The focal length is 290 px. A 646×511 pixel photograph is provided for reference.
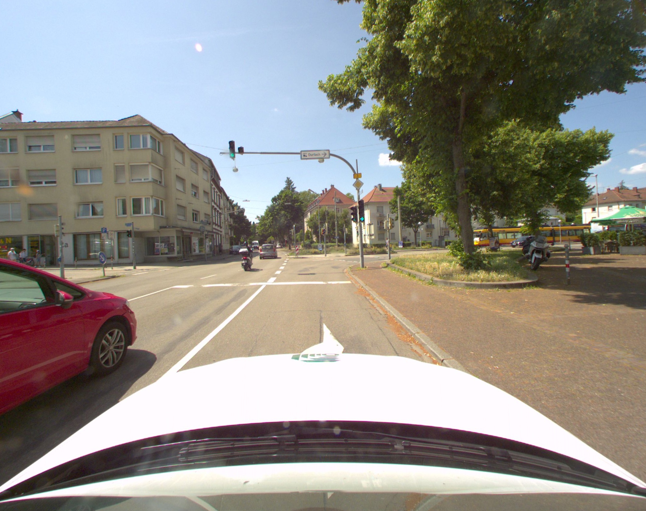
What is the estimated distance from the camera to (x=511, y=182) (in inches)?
571

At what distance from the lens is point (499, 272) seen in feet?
29.0

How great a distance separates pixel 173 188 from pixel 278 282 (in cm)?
2296

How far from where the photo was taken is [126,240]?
25.5m

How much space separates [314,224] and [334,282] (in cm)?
5468

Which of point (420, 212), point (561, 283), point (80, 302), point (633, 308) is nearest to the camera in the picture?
point (80, 302)

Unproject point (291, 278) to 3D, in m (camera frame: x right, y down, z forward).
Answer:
(-1.34, 0.93, 12.14)

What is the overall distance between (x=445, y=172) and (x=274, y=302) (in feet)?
23.9

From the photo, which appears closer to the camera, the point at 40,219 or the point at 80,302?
the point at 80,302

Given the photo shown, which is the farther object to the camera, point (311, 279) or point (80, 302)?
point (311, 279)

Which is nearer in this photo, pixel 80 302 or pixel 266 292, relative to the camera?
pixel 80 302

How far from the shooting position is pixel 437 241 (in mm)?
54938

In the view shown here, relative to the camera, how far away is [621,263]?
12596 millimetres

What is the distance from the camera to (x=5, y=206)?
24.5 metres

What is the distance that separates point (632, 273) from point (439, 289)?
689 cm

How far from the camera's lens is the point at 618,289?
273 inches

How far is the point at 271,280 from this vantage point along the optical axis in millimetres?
11651

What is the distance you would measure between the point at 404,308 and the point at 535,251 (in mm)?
8612

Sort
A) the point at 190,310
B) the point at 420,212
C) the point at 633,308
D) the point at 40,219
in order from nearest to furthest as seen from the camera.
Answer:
the point at 633,308 < the point at 190,310 < the point at 40,219 < the point at 420,212

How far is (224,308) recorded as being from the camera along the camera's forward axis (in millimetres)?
6817

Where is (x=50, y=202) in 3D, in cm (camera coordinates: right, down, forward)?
(-2403, -459, 2462)

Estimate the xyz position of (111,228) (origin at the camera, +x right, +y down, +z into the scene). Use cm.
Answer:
(-1876, -235, 2509)

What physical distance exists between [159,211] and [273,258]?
37.9 feet
